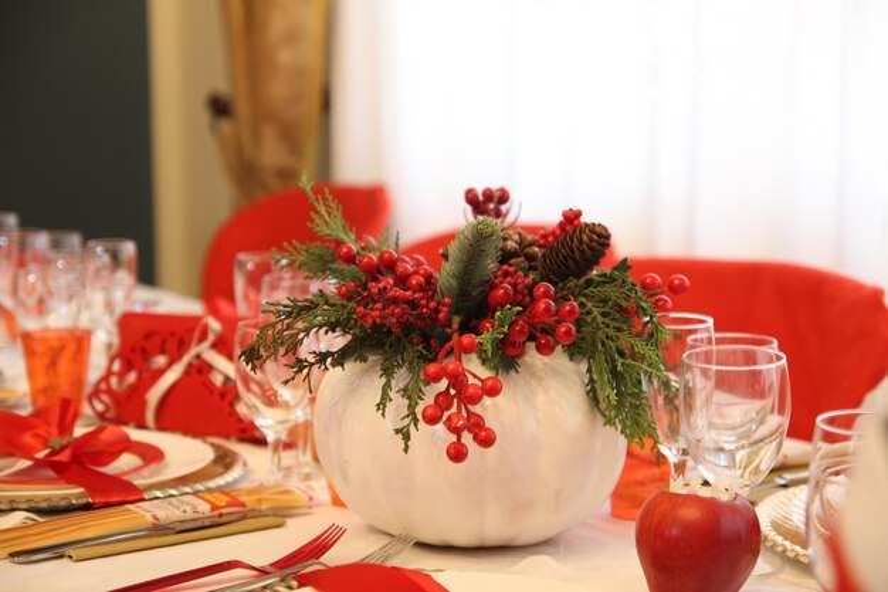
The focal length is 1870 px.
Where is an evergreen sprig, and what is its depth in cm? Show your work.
Pixel: (617, 348)
Opposite edges: (603, 271), (637, 443)
Size in pixels = √((637 − 603)² + (443 − 271)²) = 175 px
Actual size ≈ 13.1 cm
Depth = focal length × actual size ÷ size in pixels = 1870 × 13.1 ÷ 175 = 140.0 cm
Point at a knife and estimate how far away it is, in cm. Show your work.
Pixel: (119, 535)
Opposite edges: (9, 558), (250, 516)
Size in pixels = √((250 − 9)² + (558 − 516)²) = 245 px
Actual size ≈ 18.3 cm
Depth = focal length × actual size ÷ size in pixels = 1870 × 18.3 ÷ 245 = 139.7 cm
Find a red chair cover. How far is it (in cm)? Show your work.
Pixel: (444, 239)
Opposite edges: (404, 247), (612, 244)
Size in pixels = √((612 − 404)² + (247 − 244)²) = 208 px
Actual size ≈ 27.5 cm
Depth = focal length × actual size ÷ size in pixels = 1870 × 27.5 ÷ 208 = 247.2 cm
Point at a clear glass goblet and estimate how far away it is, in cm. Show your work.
Pixel: (670, 386)
Opposite edges: (671, 477), (681, 313)
Size in pixels = √((681 − 671)² + (477 − 313)²) = 164 px
Actual size ≈ 12.7 cm
Depth = focal length × actual size ÷ size in pixels = 1870 × 12.7 ÷ 164 = 144.8 cm
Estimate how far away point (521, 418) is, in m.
1.395
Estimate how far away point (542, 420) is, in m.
1.401
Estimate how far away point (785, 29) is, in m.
2.753
